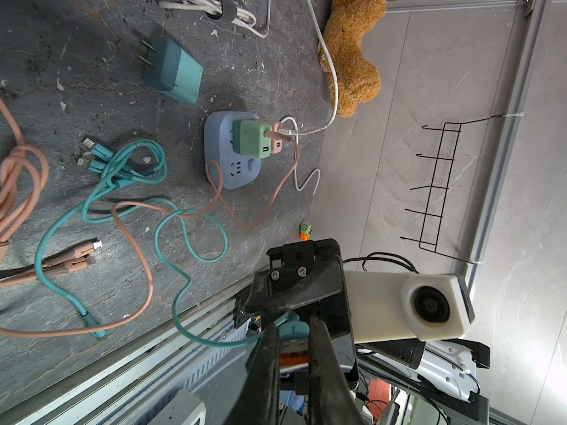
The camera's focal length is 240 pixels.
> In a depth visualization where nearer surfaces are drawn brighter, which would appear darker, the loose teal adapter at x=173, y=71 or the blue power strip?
the blue power strip
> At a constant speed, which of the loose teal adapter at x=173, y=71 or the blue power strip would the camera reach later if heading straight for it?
the blue power strip
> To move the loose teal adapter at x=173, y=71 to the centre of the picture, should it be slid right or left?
right
